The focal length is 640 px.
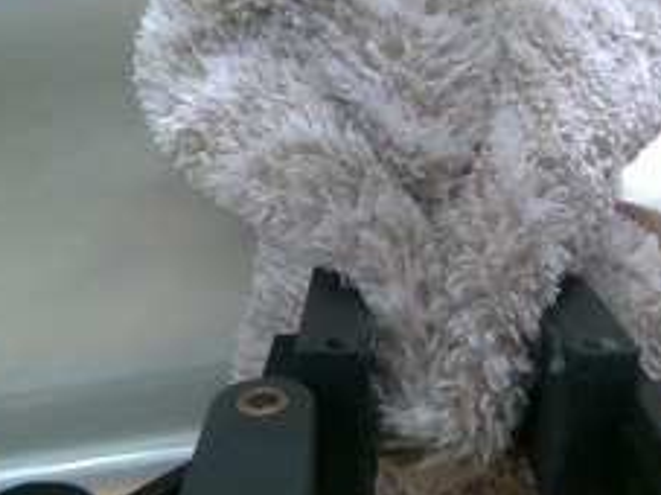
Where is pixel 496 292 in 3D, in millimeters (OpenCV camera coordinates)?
(21, 6, 79)

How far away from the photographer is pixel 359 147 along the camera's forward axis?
0.088 metres

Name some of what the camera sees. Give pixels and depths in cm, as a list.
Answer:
- fluffy beige towel (426, 138): 8.6 cm

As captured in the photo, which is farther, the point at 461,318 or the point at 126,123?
the point at 126,123

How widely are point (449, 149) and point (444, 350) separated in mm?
27

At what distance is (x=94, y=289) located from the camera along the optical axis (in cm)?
17.7

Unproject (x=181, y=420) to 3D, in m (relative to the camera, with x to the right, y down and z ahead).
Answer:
(-0.033, 0.040, 0.146)

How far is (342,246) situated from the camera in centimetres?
8.6

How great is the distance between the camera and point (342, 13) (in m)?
0.090

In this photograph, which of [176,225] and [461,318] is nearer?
[461,318]

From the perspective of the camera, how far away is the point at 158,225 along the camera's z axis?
0.622 feet

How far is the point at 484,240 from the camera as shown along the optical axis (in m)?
0.081

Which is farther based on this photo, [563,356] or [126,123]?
[126,123]

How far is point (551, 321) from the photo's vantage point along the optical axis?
7.8 centimetres

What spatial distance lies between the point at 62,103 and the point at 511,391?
0.691 feet

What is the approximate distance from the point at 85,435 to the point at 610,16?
0.444 feet

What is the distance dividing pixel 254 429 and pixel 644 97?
0.217ft

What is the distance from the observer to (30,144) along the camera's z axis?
8.82 inches
